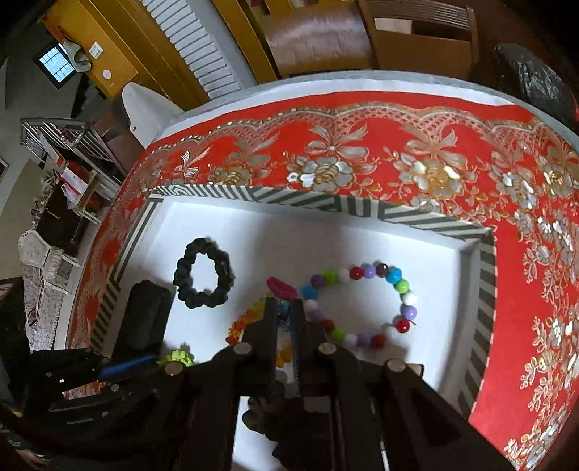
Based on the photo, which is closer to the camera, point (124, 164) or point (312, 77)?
point (312, 77)

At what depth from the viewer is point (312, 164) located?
0.210 metres

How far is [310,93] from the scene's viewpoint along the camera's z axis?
0.915 ft

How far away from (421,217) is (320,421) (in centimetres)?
13.8

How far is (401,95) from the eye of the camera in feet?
0.713

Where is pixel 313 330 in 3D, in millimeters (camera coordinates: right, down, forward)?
(15, 36, 92)

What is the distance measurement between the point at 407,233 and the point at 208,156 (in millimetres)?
270

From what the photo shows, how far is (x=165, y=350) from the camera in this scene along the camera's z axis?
175mm

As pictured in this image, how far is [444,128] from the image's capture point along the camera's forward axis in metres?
0.173

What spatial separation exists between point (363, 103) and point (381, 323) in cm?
26.3

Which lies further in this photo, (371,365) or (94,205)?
(94,205)

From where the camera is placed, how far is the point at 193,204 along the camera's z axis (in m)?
0.241

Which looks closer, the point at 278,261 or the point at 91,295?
the point at 278,261

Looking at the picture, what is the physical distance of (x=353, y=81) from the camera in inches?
10.35

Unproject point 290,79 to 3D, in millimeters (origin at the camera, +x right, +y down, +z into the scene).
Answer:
(19, -316, 327)

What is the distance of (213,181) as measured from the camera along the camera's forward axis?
25.5cm

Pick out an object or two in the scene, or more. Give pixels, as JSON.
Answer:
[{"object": "louvred door", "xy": [203, 47]}]

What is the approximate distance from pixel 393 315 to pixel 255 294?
103 millimetres
